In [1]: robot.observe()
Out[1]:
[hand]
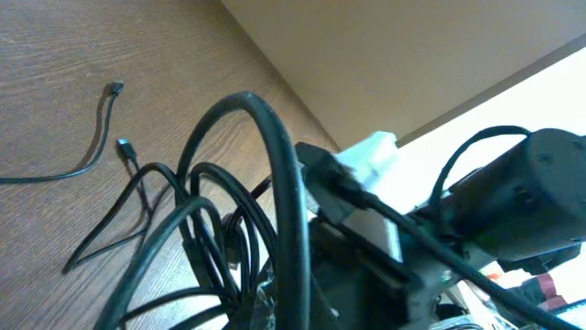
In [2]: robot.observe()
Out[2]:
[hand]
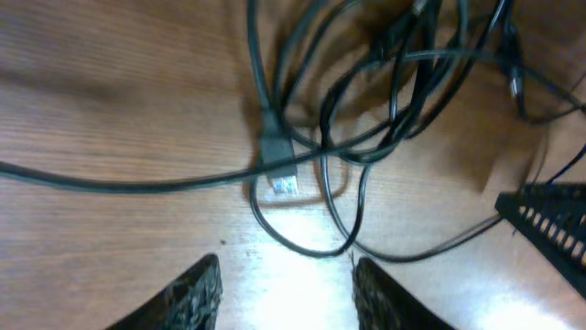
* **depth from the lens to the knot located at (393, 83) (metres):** 0.147
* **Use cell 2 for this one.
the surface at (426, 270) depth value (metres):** 0.241
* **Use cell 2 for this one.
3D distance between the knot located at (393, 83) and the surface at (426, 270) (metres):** 0.167
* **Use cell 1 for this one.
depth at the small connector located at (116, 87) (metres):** 0.332
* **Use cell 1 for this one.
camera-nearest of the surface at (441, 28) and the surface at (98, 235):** surface at (98, 235)
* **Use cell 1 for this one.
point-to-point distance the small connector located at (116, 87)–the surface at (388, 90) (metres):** 0.732
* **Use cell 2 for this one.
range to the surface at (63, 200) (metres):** 0.115
